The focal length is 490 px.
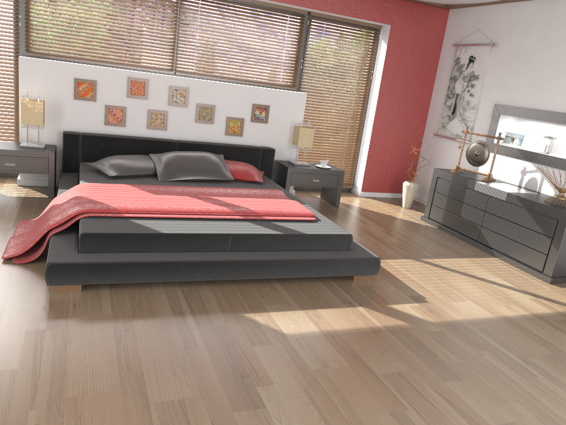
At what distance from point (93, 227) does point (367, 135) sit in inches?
161

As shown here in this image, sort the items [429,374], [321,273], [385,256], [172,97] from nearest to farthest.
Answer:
1. [429,374]
2. [321,273]
3. [385,256]
4. [172,97]

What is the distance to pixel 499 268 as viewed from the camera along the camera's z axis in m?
4.26

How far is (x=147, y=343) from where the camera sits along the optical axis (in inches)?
94.5

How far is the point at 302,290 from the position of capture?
10.7 ft

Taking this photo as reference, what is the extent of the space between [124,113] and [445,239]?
346 cm

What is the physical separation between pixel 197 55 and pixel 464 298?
367cm

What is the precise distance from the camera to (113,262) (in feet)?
9.27

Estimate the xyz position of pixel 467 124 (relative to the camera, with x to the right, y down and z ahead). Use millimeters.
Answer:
(2145, -1026, 5704)

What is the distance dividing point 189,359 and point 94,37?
3.80 metres

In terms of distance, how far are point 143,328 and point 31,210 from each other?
85.3 inches

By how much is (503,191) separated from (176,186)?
9.69 feet

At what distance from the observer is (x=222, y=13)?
5305 mm

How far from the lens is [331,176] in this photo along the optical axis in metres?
5.51

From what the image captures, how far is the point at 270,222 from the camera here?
3578 mm

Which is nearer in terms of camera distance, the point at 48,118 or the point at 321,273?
the point at 321,273

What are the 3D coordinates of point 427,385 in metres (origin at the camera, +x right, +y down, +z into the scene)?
(0.70, 0.84, 2.37)

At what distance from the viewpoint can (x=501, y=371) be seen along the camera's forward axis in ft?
8.50

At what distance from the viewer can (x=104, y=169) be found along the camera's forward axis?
14.0 ft

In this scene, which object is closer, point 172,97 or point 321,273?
point 321,273

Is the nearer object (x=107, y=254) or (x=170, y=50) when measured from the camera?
(x=107, y=254)

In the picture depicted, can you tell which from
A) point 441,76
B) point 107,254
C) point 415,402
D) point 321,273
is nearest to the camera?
point 415,402

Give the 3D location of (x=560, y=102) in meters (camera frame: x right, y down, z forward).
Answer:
(2.62, -1.04, 4.62)
